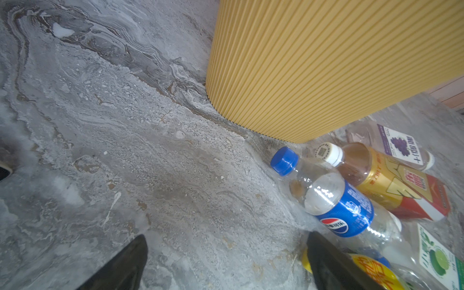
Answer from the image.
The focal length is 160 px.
[INFO] the yellow lattice bin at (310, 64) target offset from fingertips (inches): right: 3, up: 3, forward: 3
[INFO] claw tip to the Pepsi bottle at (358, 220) distance (inches): 6
